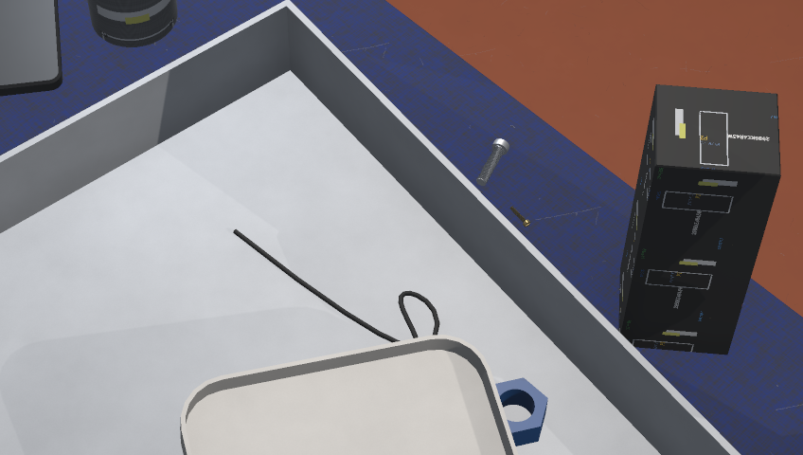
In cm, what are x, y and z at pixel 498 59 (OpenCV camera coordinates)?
(13.7, -23.6, 253.9)

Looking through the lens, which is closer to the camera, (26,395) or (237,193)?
(26,395)

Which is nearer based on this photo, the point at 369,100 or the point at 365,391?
the point at 365,391

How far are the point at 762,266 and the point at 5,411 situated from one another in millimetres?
1346

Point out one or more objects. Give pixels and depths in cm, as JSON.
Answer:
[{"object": "bolt", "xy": [492, 160], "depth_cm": 133.0}]

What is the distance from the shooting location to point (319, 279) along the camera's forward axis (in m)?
1.275

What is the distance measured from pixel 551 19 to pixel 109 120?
1.382 m

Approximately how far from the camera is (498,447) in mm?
1166

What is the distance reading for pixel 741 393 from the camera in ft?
4.026

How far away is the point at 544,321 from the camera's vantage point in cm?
123.9

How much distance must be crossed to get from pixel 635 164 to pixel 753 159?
134.9 cm

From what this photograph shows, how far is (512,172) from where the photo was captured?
52.60 inches

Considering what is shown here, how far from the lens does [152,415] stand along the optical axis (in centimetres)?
120.8

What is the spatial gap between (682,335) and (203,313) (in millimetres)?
331

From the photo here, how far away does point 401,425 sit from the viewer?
3.823 ft

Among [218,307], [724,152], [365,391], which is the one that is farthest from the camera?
[218,307]

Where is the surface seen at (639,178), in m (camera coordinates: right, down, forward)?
(0.156, -0.032, 1.184)

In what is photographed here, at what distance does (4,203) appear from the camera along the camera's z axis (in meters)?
1.274
